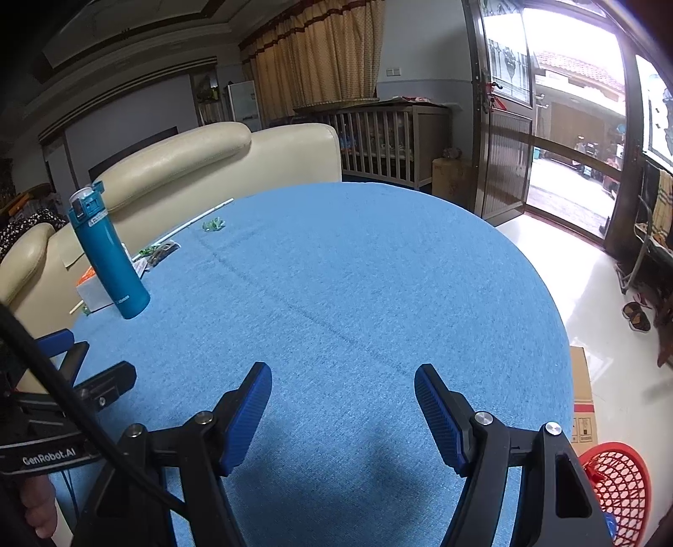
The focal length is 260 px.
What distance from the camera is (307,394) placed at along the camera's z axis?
21.2 cm

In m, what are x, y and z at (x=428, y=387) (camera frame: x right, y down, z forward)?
(0.038, 0.038, 0.101)

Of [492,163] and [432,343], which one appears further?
[492,163]

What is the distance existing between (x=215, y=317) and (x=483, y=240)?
418 mm

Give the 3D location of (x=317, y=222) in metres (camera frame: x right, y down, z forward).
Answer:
(-0.043, -0.140, 0.473)

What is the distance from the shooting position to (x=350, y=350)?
24.4 cm

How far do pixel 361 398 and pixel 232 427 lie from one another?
0.145 meters

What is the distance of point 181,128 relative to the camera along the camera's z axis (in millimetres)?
2996

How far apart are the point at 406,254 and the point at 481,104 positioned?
135.0 cm

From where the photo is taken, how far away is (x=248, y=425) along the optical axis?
8.8cm

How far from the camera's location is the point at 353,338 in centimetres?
25.5

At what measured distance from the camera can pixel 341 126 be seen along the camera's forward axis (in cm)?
198.9

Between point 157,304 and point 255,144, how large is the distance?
0.610 meters

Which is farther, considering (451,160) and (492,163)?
(451,160)

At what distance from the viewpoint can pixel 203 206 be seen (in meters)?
0.657

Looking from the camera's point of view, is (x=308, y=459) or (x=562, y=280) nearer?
(x=308, y=459)

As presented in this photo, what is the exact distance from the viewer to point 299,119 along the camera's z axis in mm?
2659

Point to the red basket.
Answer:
[618, 483]
